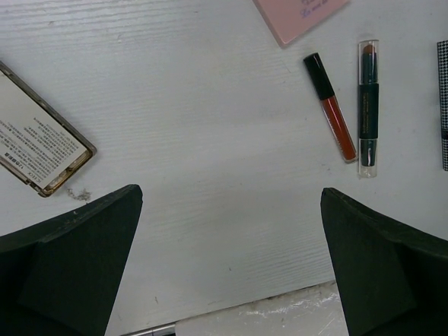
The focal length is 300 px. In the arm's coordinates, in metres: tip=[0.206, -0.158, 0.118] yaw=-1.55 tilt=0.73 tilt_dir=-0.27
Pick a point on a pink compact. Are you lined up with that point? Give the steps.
Pink compact: pixel (293, 1)
Where the gripper would land if it went straight down: (203, 155)
Gap right in the picture ~ 0.071 m
Gap up in the picture ~ 0.122 m
Picture right, in the arm's axes = (cos(yaw), sin(yaw)) = (cos(-1.55), sin(-1.55)) = (0.021, -1.000)
Picture up, in the arm's axes = (-sin(yaw), cos(yaw)) = (1.000, 0.021)
Move = gap right * picture right + gap up * picture up = 0.071 * (0.021, -1.000) + 0.122 * (1.000, 0.021) = (0.123, -0.068) m
New position = tip + move = (0.206, -0.158) + (0.123, -0.068) = (0.329, -0.226) m
Length of the move = sqrt(0.123**2 + (-0.068)**2) = 0.141 m
Lined up (within 0.02 m)? 0.141 >= 0.02, so no
